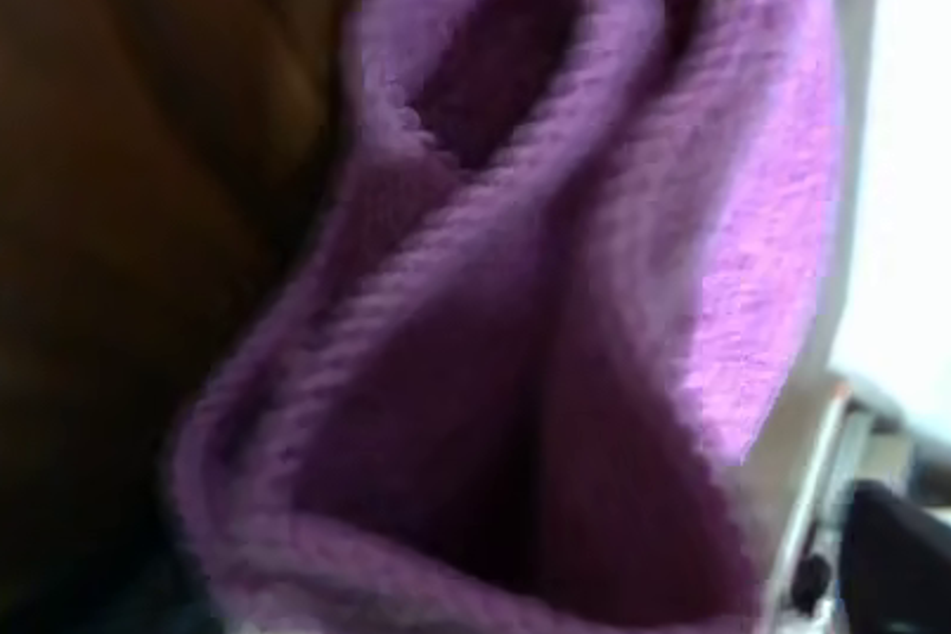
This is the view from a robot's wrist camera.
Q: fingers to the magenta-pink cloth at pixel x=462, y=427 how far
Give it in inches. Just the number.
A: 0.8
